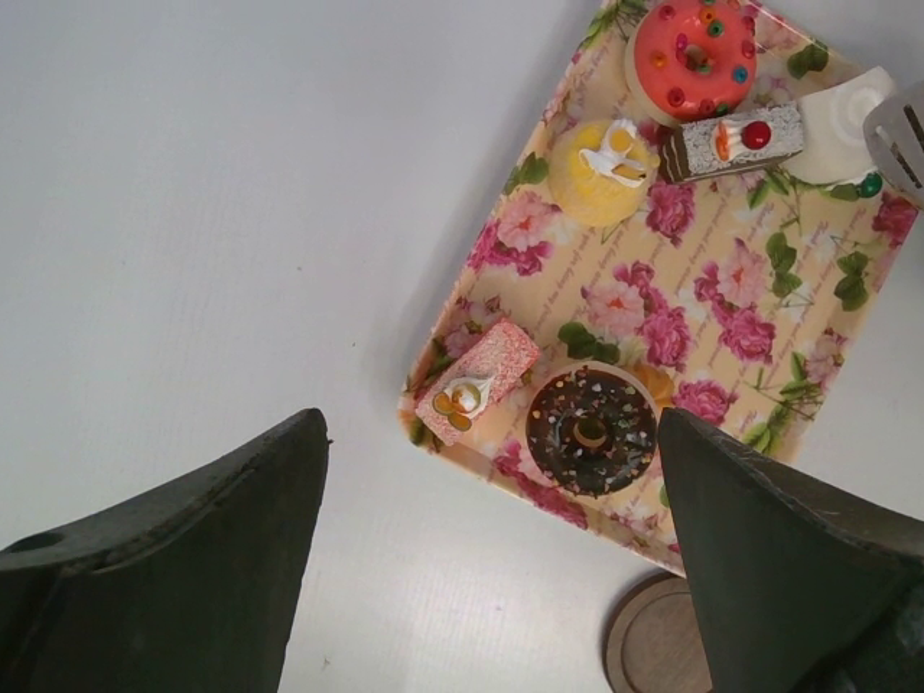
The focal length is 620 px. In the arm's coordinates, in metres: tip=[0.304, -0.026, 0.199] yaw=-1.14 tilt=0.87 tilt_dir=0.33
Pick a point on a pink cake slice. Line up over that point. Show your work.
Pink cake slice: at (503, 354)
Where the gripper would land: (458, 382)
Error right in the image ≈ 0.022 m
Error up in the image ≈ 0.013 m
Image right, in the arm's axes = (cos(yaw), sin(yaw)) = (cos(-1.14), sin(-1.14)) = (0.418, -0.909)
Image up, in the arm's axes = (-sin(yaw), cos(yaw)) = (0.909, 0.418)
Move = error right · image right + error up · image up = 0.022 · (0.418, -0.909) + 0.013 · (0.909, 0.418) = (0.021, -0.015) m
New position = tip + move = (0.304, -0.026) + (0.021, -0.015) = (0.325, -0.041) m
Distance to move = √(0.021² + (-0.015)²) = 0.026 m
Lined up already (within 0.02 m)? 0.026 ≥ 0.02, so no
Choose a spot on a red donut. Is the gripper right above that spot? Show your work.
Red donut: at (689, 54)
Where the gripper would land: (458, 382)
Error right in the image ≈ 0.117 m
Error up in the image ≈ 0.164 m
Image right, in the arm's axes = (cos(yaw), sin(yaw)) = (cos(-1.14), sin(-1.14)) = (0.418, -0.909)
Image up, in the arm's axes = (-sin(yaw), cos(yaw)) = (0.909, 0.418)
Move = error right · image right + error up · image up = 0.117 · (0.418, -0.909) + 0.164 · (0.909, 0.418) = (0.198, -0.038) m
New position = tip + move = (0.304, -0.026) + (0.198, -0.038) = (0.502, -0.064) m
Distance to move = √(0.198² + (-0.038)²) = 0.202 m
Lined up (within 0.02 m)? 0.202 ≥ 0.02, so no
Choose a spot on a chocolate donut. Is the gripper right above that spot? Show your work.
Chocolate donut: at (592, 426)
Where the gripper would land: (458, 382)
Error right in the image ≈ 0.067 m
Error up in the image ≈ -0.023 m
Image right, in the arm's axes = (cos(yaw), sin(yaw)) = (cos(-1.14), sin(-1.14)) = (0.418, -0.909)
Image up, in the arm's axes = (-sin(yaw), cos(yaw)) = (0.909, 0.418)
Move = error right · image right + error up · image up = 0.067 · (0.418, -0.909) + (-0.023) · (0.909, 0.418) = (0.007, -0.071) m
New position = tip + move = (0.304, -0.026) + (0.007, -0.071) = (0.311, -0.097) m
Distance to move = √(0.007² + (-0.071)²) = 0.071 m
Lined up (within 0.02 m)? 0.071 ≥ 0.02, so no
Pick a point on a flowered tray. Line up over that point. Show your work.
Flowered tray: at (711, 295)
Where the gripper would land: (458, 382)
Error right in the image ≈ 0.144 m
Error up in the image ≈ 0.044 m
Image right, in the arm's axes = (cos(yaw), sin(yaw)) = (cos(-1.14), sin(-1.14)) = (0.418, -0.909)
Image up, in the arm's axes = (-sin(yaw), cos(yaw)) = (0.909, 0.418)
Move = error right · image right + error up · image up = 0.144 · (0.418, -0.909) + 0.044 · (0.909, 0.418) = (0.100, -0.113) m
New position = tip + move = (0.304, -0.026) + (0.100, -0.113) = (0.404, -0.139) m
Distance to move = √(0.100² + (-0.113)²) = 0.151 m
Lined up already (within 0.02 m)? 0.151 ≥ 0.02, so no
